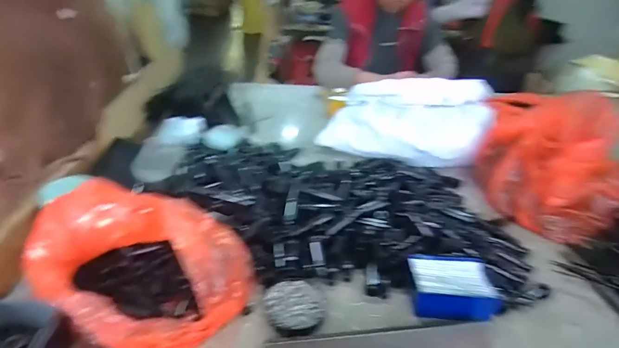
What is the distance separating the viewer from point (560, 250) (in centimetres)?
69.0

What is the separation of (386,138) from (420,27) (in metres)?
0.818

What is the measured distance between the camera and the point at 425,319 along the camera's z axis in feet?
1.692

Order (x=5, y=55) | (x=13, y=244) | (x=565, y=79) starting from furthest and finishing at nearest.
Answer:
(x=565, y=79), (x=5, y=55), (x=13, y=244)

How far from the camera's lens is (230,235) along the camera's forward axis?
1.696ft

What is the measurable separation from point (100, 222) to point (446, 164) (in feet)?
2.257

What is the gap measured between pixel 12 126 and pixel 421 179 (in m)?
0.740

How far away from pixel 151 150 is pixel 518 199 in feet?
2.379

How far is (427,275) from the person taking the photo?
1.688 feet

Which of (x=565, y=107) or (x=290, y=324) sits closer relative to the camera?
(x=290, y=324)

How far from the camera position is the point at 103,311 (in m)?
0.407

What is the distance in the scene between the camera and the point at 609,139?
721 millimetres

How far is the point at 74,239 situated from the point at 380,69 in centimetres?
136.5

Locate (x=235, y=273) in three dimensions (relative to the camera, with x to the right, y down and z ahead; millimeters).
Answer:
(-99, 133, 502)

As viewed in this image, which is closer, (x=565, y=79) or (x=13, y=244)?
(x=13, y=244)

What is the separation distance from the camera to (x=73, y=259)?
17.44 inches

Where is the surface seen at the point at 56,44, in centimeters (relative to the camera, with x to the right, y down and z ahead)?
(-40.0, -20.5, 59.0)

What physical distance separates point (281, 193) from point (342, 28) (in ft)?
3.678

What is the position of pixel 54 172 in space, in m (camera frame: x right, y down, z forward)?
(-0.403, -0.002, 0.590)

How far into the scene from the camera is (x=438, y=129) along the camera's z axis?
0.845 metres

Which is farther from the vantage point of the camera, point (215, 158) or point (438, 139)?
point (438, 139)

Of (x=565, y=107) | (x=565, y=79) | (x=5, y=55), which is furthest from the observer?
(x=565, y=79)

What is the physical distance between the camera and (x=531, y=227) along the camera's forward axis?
2.309ft
